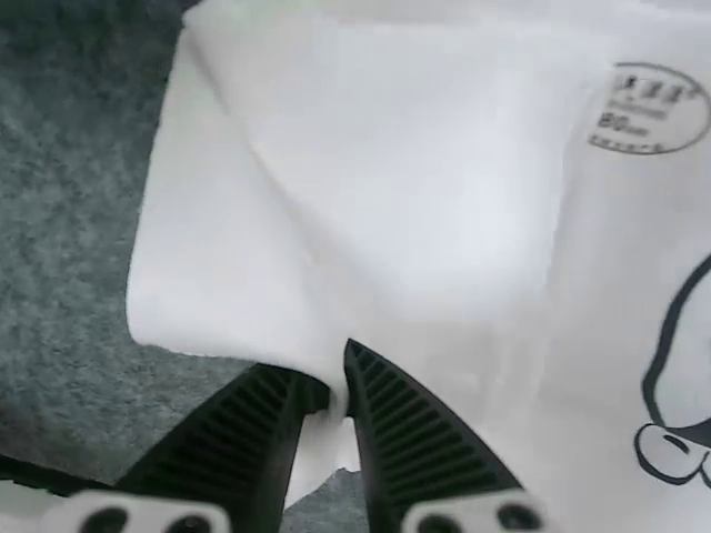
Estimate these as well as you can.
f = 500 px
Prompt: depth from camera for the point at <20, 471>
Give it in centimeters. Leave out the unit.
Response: 20.7

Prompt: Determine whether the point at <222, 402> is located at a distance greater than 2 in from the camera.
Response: yes

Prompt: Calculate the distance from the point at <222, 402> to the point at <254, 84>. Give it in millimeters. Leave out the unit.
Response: 78

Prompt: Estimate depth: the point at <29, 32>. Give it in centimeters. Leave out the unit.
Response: 12.9

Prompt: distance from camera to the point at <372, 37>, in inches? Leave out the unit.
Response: 4.8

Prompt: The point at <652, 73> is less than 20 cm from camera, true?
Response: yes

